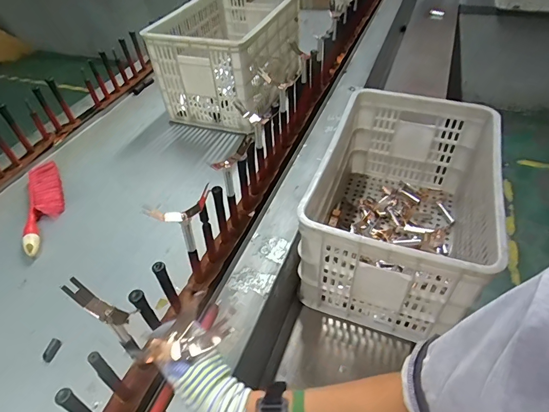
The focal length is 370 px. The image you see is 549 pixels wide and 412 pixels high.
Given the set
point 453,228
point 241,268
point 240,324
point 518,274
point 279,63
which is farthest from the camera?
point 518,274

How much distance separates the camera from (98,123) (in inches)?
46.28

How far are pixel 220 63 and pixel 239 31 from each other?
54.1 cm

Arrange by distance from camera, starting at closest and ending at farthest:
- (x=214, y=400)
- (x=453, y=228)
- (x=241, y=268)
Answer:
(x=214, y=400) → (x=241, y=268) → (x=453, y=228)

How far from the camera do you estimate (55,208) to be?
2.857ft

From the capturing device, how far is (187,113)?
1132 mm

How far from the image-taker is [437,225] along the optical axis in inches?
39.94

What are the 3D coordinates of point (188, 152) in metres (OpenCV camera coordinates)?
(-0.244, -0.151, 1.065)

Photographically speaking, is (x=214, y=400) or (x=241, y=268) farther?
(x=241, y=268)

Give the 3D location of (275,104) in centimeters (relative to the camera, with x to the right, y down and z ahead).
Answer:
(0.2, -24.0, 88.5)

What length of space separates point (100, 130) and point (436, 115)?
970 mm

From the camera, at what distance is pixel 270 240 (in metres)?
0.787

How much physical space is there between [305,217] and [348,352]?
0.295m

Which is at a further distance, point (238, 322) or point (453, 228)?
point (453, 228)

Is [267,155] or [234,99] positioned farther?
[234,99]

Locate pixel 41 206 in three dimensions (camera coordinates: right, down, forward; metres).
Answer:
(-0.539, 0.001, 0.866)

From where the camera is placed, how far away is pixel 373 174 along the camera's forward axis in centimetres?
115.3

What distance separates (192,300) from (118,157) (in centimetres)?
73.1

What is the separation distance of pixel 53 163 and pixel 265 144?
1.846 ft

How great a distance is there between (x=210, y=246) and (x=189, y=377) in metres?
0.304

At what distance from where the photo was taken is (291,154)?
101.0cm

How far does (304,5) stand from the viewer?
2.123 meters

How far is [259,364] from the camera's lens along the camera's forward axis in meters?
0.734
